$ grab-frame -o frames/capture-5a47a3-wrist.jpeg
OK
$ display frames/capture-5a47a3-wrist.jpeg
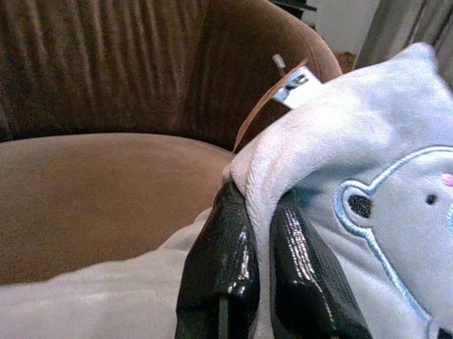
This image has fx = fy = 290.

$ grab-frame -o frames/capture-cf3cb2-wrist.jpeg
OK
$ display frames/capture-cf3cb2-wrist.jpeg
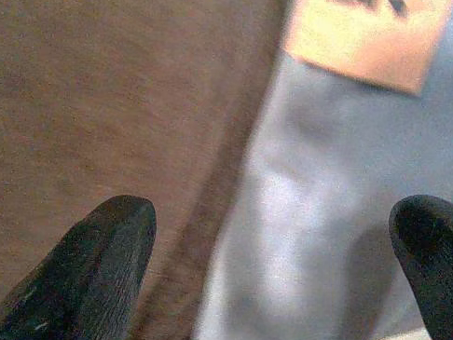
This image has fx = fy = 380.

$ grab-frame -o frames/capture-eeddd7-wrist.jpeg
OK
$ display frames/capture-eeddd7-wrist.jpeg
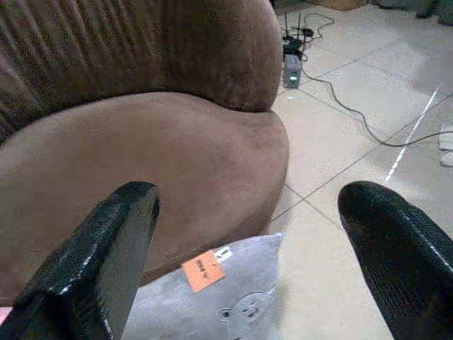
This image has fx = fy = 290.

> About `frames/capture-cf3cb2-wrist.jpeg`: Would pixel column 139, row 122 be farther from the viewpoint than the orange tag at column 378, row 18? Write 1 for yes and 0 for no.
1
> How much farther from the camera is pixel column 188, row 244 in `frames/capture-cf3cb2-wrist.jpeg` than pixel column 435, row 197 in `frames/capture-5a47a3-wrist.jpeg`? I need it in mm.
83 millimetres
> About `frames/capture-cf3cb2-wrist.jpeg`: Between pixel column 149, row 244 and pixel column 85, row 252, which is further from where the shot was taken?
pixel column 149, row 244
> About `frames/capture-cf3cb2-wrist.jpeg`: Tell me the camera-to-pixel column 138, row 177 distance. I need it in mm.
roughly 175 millimetres
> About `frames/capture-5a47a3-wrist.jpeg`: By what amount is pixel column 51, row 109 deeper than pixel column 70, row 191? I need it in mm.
roughly 185 millimetres
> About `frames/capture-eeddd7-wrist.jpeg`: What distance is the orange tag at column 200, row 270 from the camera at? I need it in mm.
roughly 432 millimetres
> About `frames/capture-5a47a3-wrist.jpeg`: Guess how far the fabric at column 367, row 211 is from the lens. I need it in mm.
roughly 107 millimetres
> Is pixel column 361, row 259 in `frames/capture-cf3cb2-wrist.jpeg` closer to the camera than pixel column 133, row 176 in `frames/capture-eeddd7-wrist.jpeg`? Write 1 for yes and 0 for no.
1
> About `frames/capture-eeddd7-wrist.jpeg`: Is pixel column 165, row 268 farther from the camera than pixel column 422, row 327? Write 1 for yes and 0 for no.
1
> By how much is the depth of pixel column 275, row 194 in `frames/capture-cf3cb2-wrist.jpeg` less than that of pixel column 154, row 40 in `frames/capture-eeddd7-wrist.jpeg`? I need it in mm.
634 millimetres
